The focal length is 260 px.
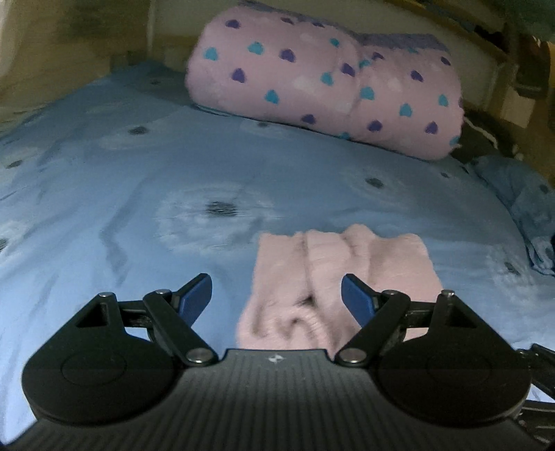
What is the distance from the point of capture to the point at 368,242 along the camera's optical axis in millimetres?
292

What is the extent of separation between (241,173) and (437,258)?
0.378 meters

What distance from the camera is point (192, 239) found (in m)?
0.318

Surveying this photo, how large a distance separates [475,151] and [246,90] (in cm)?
94.7

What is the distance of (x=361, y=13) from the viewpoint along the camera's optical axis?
2.893 feet

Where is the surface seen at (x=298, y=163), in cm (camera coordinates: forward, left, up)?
(55.3, -4.5, 12.1)

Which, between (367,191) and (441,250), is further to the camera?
(367,191)

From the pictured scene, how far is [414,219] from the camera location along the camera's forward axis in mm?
456

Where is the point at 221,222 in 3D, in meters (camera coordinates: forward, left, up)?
(0.353, 0.077, -0.004)

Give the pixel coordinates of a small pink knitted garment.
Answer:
[330,278]

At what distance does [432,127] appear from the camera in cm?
62.9

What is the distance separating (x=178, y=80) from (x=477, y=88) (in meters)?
1.568

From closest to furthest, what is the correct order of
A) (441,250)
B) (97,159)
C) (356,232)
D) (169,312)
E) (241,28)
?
(169,312) → (356,232) → (441,250) → (97,159) → (241,28)

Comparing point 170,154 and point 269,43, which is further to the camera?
point 269,43

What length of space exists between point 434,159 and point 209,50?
2.534 feet

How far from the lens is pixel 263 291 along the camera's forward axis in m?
0.260

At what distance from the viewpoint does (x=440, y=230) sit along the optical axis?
44.3 centimetres

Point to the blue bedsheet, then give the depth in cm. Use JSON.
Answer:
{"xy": [121, 194], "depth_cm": 35.9}

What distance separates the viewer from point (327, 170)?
556 mm
